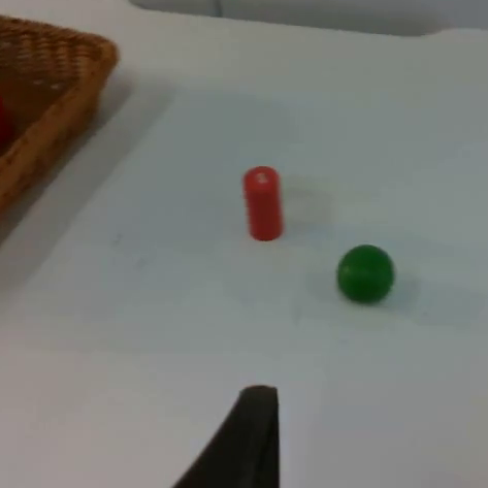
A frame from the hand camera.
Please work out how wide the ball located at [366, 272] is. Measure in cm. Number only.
4.3
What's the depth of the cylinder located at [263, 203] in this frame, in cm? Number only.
49.0
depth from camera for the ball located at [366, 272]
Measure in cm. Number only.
45.7
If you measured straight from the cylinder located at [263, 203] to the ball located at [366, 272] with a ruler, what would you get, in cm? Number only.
9.9
